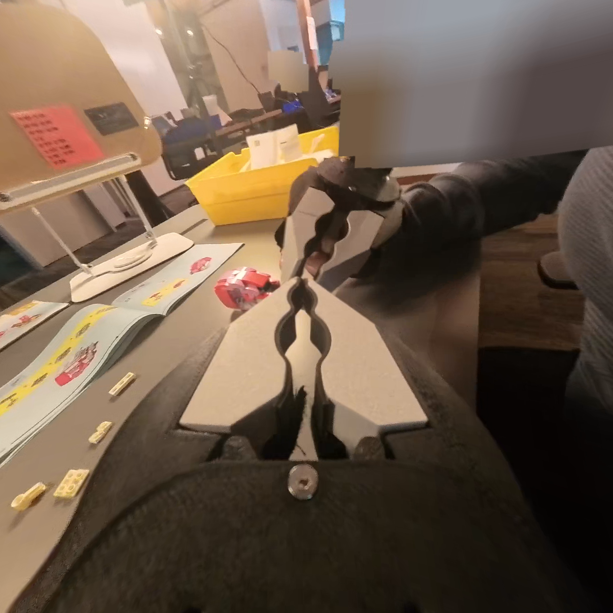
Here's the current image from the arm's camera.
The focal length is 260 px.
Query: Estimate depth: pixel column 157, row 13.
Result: approx. 4225mm
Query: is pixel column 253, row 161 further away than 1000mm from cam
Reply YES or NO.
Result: NO
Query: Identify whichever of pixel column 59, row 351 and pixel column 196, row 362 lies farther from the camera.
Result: pixel column 59, row 351
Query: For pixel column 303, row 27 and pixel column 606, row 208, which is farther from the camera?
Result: pixel column 303, row 27
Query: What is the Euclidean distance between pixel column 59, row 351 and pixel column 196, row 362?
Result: approx. 361mm
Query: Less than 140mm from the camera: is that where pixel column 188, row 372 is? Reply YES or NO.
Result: YES
